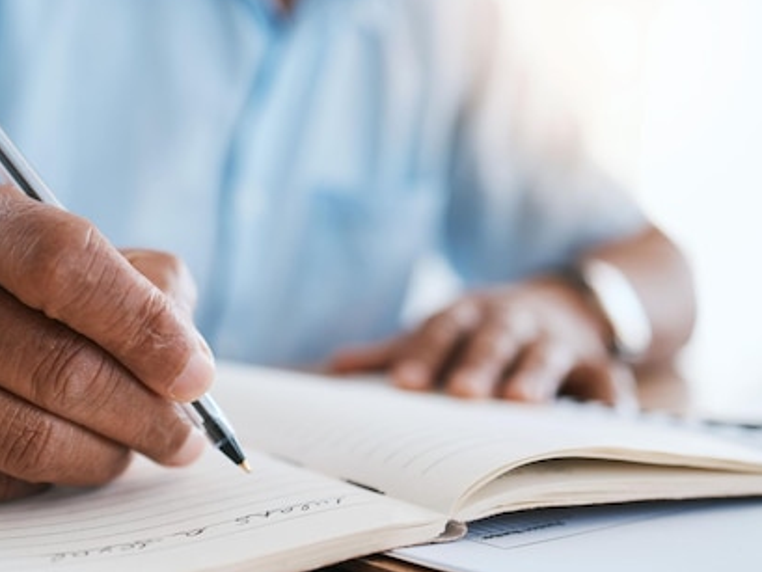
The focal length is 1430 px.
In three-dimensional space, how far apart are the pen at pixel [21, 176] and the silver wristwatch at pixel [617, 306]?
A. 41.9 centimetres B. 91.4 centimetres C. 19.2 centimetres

A

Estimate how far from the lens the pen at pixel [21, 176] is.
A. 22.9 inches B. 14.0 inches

B

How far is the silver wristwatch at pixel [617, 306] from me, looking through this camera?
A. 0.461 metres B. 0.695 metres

B

